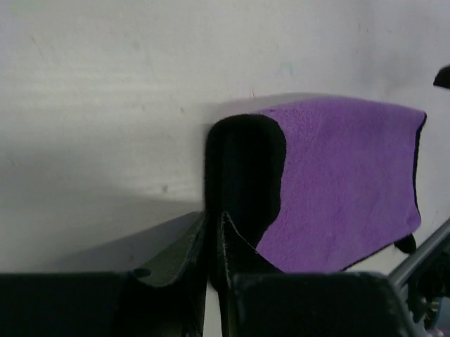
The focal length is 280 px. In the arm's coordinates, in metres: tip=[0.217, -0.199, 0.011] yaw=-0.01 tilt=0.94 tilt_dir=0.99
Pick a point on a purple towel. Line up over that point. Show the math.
Purple towel: at (349, 203)
Going straight down, the gripper lands at: (209, 214)
Error right in the picture ≈ 0.145 m
Error up in the picture ≈ -0.012 m (measured parallel to the ground, though from here the point appears above the landing spot)
Picture right, in the arm's axes = (cos(yaw), sin(yaw)) = (cos(-0.01), sin(-0.01)) = (1.000, -0.010)
Picture up, in the arm's axes = (-sin(yaw), cos(yaw)) = (0.010, 1.000)
Move = error right × picture right + error up × picture up = 0.145 × (1.000, -0.010) + (-0.012) × (0.010, 1.000) = (0.145, -0.013) m
Target = tip + move = (0.217, -0.199) + (0.145, -0.013) = (0.362, -0.212) m
Length of the move = √(0.145² + (-0.013)²) = 0.146 m
Lined up before the move (within 0.02 m)? 0.146 ≥ 0.02, so no
